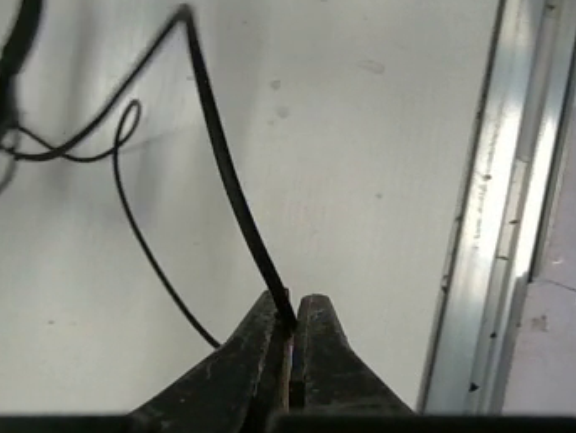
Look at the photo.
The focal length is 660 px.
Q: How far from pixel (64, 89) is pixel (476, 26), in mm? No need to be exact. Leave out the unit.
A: 228
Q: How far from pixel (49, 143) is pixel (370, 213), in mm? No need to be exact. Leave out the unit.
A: 186
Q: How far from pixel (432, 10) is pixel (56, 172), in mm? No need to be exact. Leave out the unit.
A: 225
